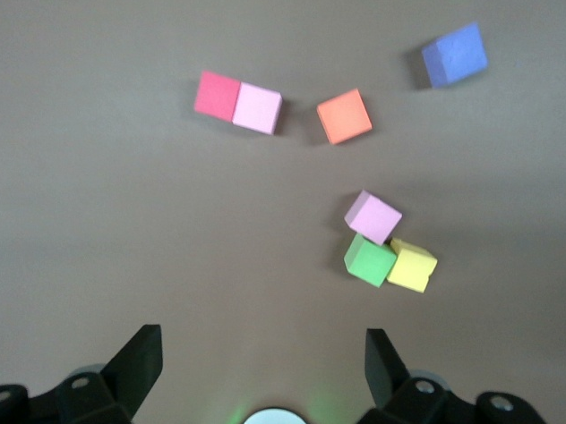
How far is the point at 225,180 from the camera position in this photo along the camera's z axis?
59.8 centimetres

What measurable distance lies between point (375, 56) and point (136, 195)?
0.46 m

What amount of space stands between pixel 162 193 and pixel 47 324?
0.36 meters

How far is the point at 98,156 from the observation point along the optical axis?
59.9 centimetres

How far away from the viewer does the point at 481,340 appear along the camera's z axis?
639mm

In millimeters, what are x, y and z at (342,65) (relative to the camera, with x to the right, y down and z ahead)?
(95, -233, 553)

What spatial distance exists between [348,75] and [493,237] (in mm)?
374

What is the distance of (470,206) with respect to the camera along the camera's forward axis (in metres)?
0.59

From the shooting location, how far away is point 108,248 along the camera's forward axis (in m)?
0.63

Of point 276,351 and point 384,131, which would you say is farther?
point 276,351

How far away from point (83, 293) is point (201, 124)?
394 millimetres

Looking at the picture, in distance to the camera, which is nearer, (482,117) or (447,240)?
(482,117)

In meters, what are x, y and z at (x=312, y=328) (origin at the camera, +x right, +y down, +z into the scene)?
(0.055, 0.220, 0.649)

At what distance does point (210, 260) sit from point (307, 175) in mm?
232

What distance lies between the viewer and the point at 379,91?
55.8cm

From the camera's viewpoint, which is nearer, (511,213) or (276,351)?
(511,213)

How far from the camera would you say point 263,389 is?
0.68 metres

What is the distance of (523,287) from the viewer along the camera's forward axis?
2.015 ft

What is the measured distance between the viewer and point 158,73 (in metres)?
0.57

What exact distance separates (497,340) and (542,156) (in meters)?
0.34

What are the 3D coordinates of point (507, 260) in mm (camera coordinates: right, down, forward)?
(397, 87, 606)
